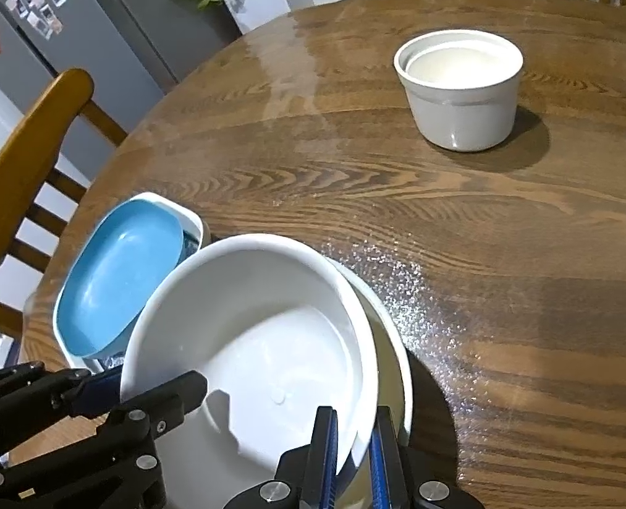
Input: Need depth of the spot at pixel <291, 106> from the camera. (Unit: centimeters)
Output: approximately 35.1 centimeters
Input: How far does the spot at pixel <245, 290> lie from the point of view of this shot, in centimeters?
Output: approximately 16.6 centimeters
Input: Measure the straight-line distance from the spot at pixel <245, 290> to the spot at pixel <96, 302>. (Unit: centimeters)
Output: approximately 19.3 centimeters
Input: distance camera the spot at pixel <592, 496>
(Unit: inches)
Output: approximately 4.3 inches
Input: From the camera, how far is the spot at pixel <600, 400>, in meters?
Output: approximately 0.132 meters
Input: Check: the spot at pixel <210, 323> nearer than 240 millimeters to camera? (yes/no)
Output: yes
